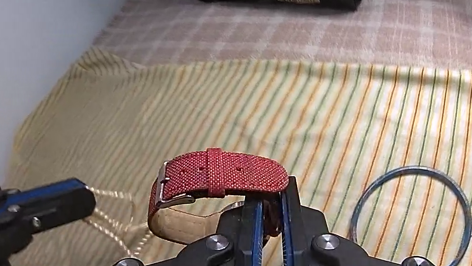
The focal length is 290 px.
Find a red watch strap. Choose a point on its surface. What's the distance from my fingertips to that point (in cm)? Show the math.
Where the fingertips would meet: at (273, 190), depth ≈ 12.9 cm
Red watch strap: at (212, 172), depth ≈ 9.8 cm
Ahead = object depth - fingertip depth = 9.8 - 12.9 = -3.1 cm
Right of the fingertips ≈ -2.1 cm
Down from the fingertips ≈ -1.5 cm
Straight-line distance = sqrt(ahead^2 + right^2 + down^2) = sqrt((-3.1)^2 + (-2.1)^2 + (-1.5)^2) = 4.0 cm
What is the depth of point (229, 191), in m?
0.096
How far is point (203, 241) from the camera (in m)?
0.078
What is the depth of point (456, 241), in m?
0.121
